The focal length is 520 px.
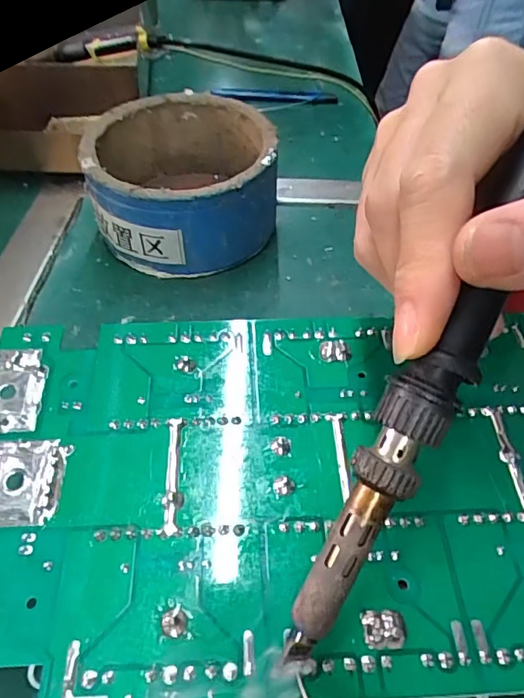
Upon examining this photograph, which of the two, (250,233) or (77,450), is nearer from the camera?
(77,450)

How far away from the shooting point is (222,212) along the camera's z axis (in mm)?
306

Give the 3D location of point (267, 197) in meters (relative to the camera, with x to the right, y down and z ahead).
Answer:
(0.003, -0.095, 0.326)

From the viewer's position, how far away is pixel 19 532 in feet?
0.56

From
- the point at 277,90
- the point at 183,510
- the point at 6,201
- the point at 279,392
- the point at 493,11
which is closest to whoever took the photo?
the point at 183,510

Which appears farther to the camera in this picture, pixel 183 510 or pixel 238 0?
pixel 238 0

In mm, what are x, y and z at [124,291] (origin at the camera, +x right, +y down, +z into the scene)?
(-86, -36, 327)

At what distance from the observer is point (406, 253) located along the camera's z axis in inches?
5.28

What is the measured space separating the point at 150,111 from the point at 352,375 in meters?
0.26

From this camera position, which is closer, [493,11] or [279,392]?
[279,392]

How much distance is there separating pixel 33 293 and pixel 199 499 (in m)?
0.20

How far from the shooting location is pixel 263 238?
344 mm

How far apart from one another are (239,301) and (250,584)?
19.0 centimetres

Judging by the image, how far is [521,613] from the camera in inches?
6.28

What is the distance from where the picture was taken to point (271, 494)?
0.590 ft

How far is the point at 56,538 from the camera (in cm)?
17.1

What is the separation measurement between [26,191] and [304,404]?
0.31m

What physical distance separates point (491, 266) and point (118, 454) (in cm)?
13.7

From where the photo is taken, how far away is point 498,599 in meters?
0.16

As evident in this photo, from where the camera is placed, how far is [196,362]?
0.695ft

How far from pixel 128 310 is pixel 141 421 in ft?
0.45

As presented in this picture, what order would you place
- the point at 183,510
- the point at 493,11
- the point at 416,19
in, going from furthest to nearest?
1. the point at 416,19
2. the point at 493,11
3. the point at 183,510

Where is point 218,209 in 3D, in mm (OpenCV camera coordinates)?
(-25, -81, 303)
